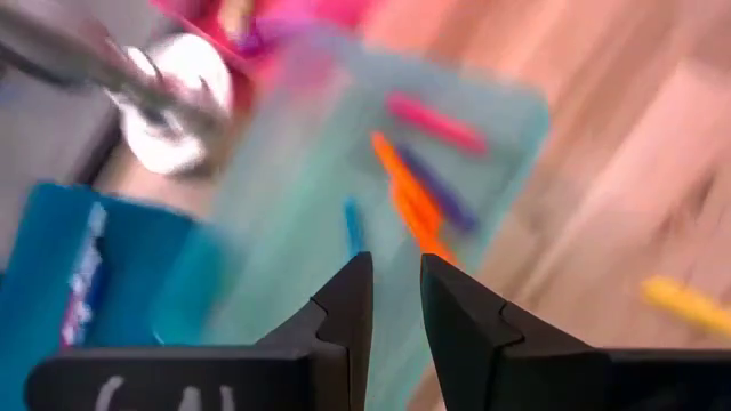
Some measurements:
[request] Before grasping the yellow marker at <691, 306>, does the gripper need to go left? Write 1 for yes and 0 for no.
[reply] 0
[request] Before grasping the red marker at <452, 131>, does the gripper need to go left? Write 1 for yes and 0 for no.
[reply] 0
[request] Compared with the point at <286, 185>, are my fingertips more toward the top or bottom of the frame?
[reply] bottom
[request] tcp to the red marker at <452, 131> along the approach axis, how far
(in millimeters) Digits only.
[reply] 185
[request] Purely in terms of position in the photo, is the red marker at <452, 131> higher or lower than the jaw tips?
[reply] higher
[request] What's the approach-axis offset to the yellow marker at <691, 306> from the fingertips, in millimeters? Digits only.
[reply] 87
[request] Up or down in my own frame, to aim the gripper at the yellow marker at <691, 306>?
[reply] down
